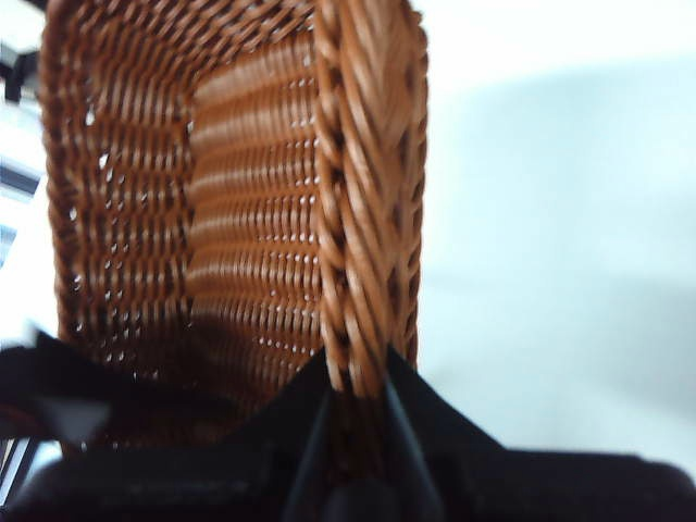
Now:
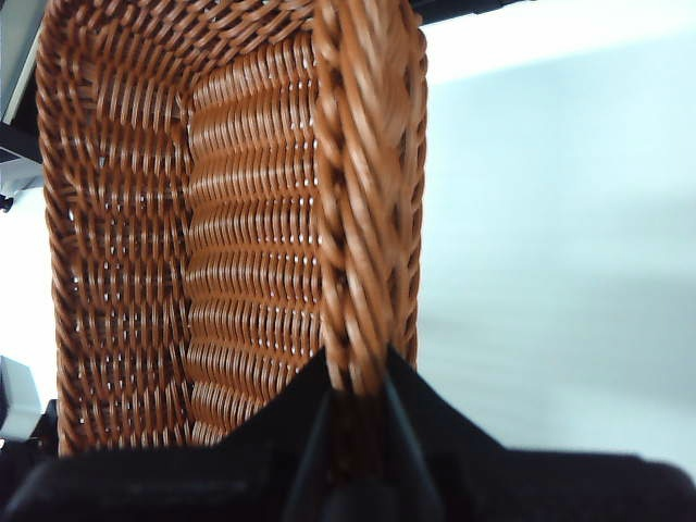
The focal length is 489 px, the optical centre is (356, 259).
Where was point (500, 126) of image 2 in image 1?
[678, 59]
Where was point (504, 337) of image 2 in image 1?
[662, 306]
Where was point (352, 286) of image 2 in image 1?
moved
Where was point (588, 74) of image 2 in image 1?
out of view
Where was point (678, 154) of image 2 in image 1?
out of view
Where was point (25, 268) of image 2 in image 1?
hidden
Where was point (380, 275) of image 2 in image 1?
moved
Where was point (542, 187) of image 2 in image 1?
out of view
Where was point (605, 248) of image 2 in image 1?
out of view
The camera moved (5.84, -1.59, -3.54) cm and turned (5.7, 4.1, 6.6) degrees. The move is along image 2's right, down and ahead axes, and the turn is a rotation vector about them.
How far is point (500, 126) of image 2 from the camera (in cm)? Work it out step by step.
Match in image 1: (678, 59)
Lens distortion: small
Corrected for the turn = (678, 59) rotated by (-5.7, -4.1, -6.6) degrees = (599, 90)
Parallax in x = 599 - 500 = 99 px
Pixels from centre = 599 - 356 = 243 px
Depth = (focal length * move right - pixels from centre * move ahead) / parallax = (489 * 5.84 - 243 * (-3.54)) / 99 = (2855.76 - (-860.22)) / 99 = 3715.98 / 99 = 37.5 cm
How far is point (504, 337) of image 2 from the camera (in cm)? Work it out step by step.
Match in image 1: (662, 306)
Lens distortion: small
Corrected for the turn = (662, 306) rotated by (-5.7, -4.1, -6.6) degrees = (624, 320)
Parallax in x = 624 - 504 = 120 px
Pixels from centre = 624 - 356 = 268 px
Depth = (focal length * move right - pixels from centre * move ahead) / parallax = (489 * 5.84 - 268 * (-3.54)) / 120 = (2855.76 - (-948.72)) / 120 = 3804.48 / 120 = 31.7 cm
